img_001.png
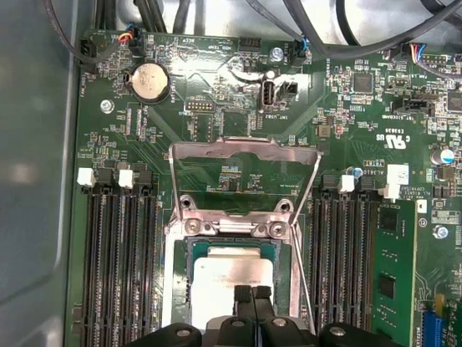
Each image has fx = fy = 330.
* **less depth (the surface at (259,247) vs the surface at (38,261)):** the surface at (38,261)
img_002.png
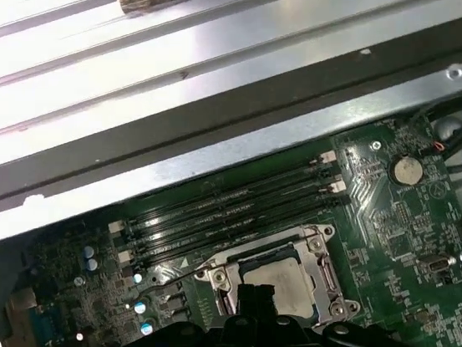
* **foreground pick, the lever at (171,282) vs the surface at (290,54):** the lever at (171,282)
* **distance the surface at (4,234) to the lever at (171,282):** 15.2 cm
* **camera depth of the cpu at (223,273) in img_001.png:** 17.7 cm
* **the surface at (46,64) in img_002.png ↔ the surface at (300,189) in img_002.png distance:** 22.1 cm
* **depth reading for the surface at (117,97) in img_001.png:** 18.6 cm
